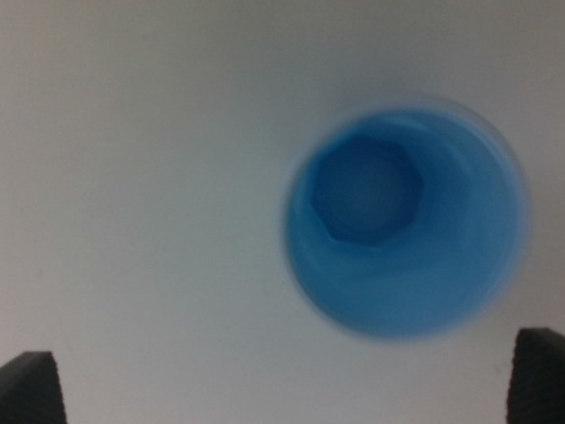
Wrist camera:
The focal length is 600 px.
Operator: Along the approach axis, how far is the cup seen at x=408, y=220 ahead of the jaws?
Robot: 0.13 m
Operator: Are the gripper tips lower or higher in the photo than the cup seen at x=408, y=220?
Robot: Lower
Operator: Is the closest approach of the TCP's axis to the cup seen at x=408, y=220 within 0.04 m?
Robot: No
